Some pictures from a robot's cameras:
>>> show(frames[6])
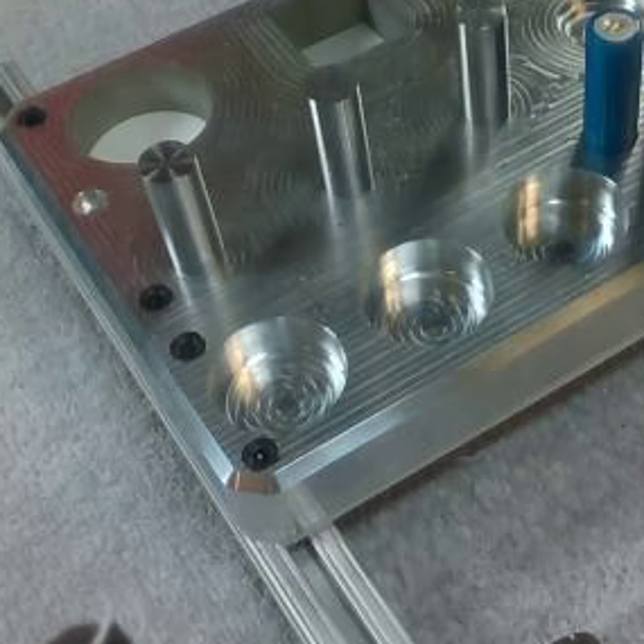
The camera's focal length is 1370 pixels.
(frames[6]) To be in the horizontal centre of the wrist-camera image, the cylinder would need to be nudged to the right.
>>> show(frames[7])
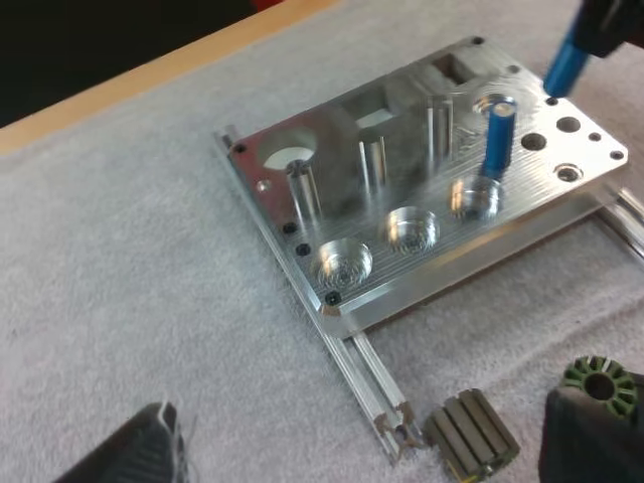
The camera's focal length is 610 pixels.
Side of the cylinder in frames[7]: right.
